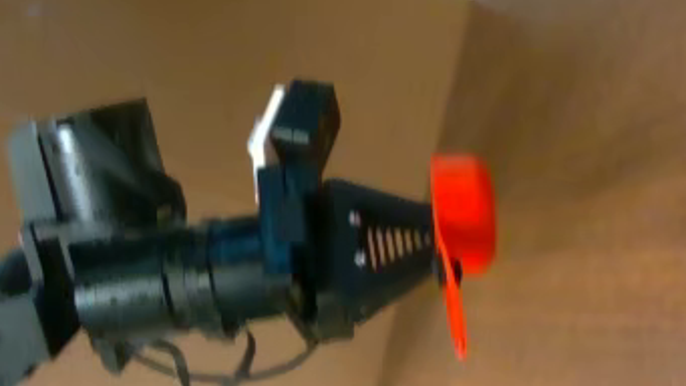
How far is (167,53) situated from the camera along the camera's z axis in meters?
1.019

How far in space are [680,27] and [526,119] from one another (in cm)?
24.3

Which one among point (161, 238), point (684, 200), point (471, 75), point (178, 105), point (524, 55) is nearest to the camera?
point (161, 238)

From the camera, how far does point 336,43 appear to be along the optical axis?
1056mm

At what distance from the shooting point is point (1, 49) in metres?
0.988

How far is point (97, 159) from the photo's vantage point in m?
0.305

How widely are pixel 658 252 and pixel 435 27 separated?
0.747 meters

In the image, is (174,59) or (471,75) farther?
(174,59)

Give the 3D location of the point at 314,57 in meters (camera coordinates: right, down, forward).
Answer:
(-0.046, -0.219, 1.048)

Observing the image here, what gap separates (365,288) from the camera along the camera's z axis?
0.309 meters

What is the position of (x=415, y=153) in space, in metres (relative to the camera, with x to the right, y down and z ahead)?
(0.113, -0.062, 1.042)

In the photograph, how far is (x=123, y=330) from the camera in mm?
322

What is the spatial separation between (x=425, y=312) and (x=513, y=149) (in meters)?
0.256

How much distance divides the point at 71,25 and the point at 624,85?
0.839m

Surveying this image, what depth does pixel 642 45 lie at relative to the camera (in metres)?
0.490

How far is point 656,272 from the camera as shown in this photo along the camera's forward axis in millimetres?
398

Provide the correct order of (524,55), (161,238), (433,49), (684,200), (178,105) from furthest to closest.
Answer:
(433,49)
(178,105)
(524,55)
(684,200)
(161,238)

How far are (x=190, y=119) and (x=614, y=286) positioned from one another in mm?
727

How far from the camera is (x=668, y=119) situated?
0.431 meters

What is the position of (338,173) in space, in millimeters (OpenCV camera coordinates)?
(-8, -30, 1024)

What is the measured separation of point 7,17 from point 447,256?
96.1 centimetres

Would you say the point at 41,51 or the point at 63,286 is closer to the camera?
the point at 63,286

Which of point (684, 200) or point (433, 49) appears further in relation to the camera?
point (433, 49)
